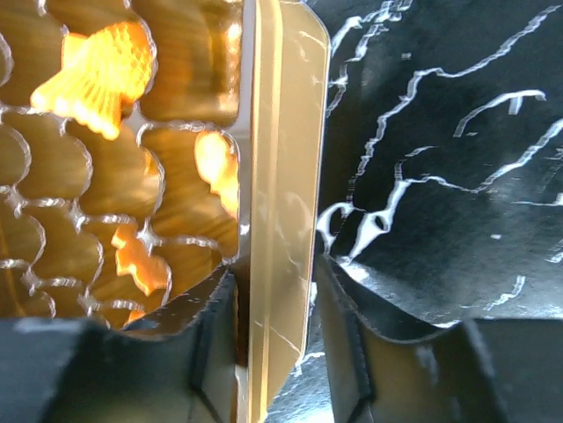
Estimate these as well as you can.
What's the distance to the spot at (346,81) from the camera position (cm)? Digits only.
13.7
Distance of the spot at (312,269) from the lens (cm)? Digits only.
16.1
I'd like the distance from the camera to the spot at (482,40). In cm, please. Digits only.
11.5
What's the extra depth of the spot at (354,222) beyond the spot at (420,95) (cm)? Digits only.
2.4
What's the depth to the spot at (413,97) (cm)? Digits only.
12.9
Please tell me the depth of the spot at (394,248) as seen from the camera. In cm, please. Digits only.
14.6
